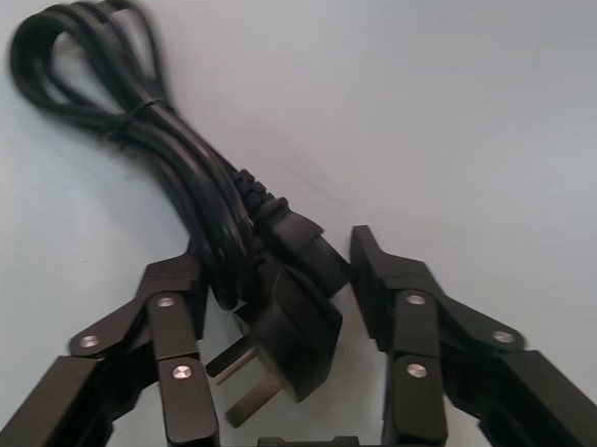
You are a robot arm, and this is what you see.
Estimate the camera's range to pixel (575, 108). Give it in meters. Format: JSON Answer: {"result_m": 0.188}
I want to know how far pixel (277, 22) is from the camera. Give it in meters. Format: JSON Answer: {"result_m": 0.203}
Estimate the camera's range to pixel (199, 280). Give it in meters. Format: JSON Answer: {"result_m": 0.132}
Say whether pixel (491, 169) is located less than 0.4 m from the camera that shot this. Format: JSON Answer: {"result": true}
